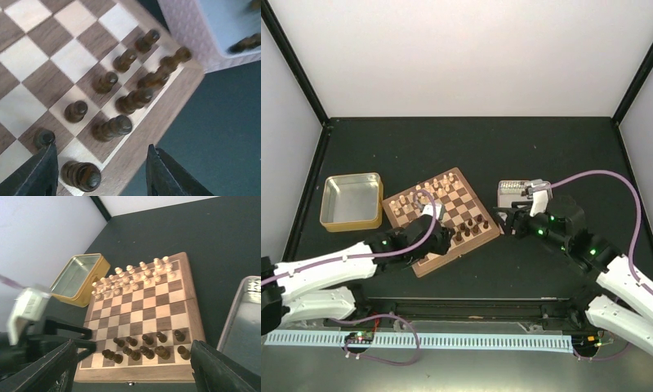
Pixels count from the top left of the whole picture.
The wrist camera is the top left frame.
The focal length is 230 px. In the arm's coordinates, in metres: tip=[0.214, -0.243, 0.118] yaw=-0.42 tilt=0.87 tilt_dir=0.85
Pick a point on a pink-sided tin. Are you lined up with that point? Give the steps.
Pink-sided tin: at (177, 1)
Spot straight below the gripper: (75, 162)
Error right in the picture ≈ 0.111 m
Error up in the picture ≈ 0.170 m
Picture right, in the arm's axes = (cos(yaw), sin(yaw)) = (cos(-0.42), sin(-0.42)) = (0.913, -0.408)
Picture up, in the arm's axes = (-sin(yaw), cos(yaw)) = (0.408, 0.913)
Move = error right · picture right + error up · picture up = 0.111 · (0.913, -0.408) + 0.170 · (0.408, 0.913) = (0.171, 0.110) m
Target = tip + move = (0.214, -0.243) + (0.171, 0.110) = (0.385, -0.133) m
Length of the move = √(0.171² + 0.110²) = 0.203 m
Lined up (within 0.02 m)? 0.203 ≥ 0.02, so no
